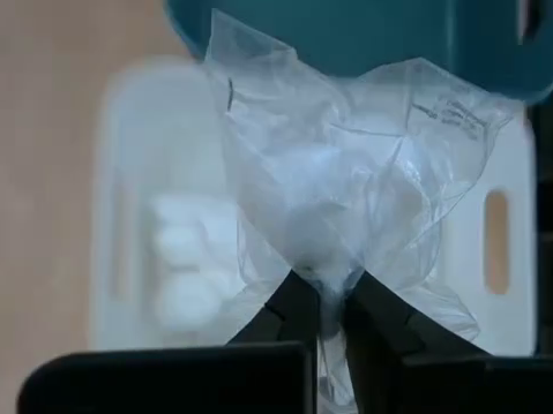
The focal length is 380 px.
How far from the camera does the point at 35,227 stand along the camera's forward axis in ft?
0.707

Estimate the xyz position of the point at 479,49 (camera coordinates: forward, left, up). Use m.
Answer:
(0.240, -0.135, 0.105)

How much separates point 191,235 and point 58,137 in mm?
95

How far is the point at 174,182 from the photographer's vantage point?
0.227 metres

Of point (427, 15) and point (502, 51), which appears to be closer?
point (502, 51)

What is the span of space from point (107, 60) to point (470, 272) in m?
0.249

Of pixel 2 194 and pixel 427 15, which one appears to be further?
pixel 427 15

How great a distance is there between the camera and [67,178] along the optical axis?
22.0 centimetres

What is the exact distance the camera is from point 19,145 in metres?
0.216

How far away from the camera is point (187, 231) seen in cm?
21.5

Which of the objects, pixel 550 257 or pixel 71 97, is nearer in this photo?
pixel 71 97

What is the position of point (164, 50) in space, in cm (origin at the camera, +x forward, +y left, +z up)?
(23.2, 6.8, 9.6)

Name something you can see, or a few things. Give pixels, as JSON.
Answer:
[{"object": "clear plastic bag", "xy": [350, 172]}]

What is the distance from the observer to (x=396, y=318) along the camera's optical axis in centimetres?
6.9

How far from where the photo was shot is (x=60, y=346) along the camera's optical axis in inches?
8.44

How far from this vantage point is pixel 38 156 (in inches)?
8.57

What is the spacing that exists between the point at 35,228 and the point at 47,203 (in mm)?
16

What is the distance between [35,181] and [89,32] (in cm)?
9.3
